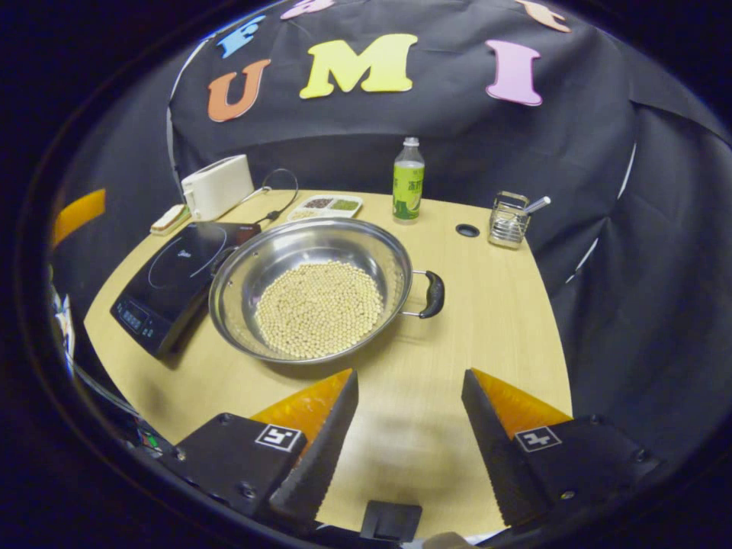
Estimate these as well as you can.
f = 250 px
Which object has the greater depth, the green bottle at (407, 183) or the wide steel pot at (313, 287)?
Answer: The green bottle
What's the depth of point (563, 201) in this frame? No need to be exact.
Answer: 57 centimetres
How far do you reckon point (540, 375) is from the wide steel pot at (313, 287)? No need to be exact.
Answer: 37 centimetres
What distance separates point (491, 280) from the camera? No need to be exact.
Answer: 38 centimetres
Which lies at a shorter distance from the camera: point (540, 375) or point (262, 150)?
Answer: Point (540, 375)
